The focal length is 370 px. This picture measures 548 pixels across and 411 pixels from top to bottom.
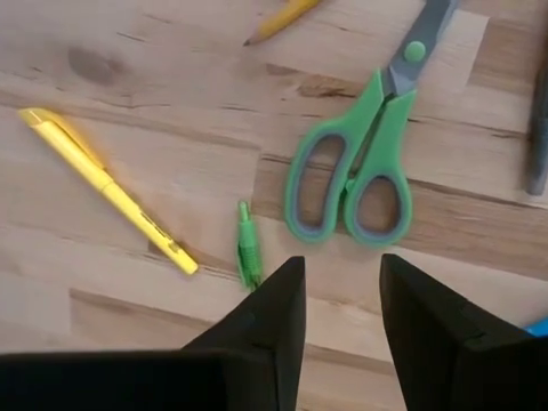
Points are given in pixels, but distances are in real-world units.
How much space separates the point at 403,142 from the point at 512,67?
0.07 meters

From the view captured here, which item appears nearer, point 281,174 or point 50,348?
point 281,174

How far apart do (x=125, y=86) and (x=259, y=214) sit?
0.11 meters

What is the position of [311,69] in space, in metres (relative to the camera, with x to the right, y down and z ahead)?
(0.020, -0.073, 0.196)

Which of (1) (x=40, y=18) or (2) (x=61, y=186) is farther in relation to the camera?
(2) (x=61, y=186)

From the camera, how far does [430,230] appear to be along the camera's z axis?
0.704ft

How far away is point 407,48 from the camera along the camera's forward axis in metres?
0.18

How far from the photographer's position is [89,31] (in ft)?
0.69

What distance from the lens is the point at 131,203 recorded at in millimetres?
237

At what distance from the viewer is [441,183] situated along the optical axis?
20.4 centimetres

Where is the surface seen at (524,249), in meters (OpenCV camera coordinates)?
(0.151, 0.027, 0.208)

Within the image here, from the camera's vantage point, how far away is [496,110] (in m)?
0.18

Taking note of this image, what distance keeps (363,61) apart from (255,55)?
0.189ft

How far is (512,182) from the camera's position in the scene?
19.6 centimetres

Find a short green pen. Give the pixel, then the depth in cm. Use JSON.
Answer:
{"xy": [247, 244], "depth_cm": 23.0}

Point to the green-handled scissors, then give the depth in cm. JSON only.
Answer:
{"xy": [359, 171], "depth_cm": 20.2}

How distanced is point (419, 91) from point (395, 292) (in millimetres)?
141

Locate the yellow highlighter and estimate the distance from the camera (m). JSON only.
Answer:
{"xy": [106, 187], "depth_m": 0.234}

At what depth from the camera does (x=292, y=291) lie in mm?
79

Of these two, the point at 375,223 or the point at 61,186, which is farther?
the point at 61,186
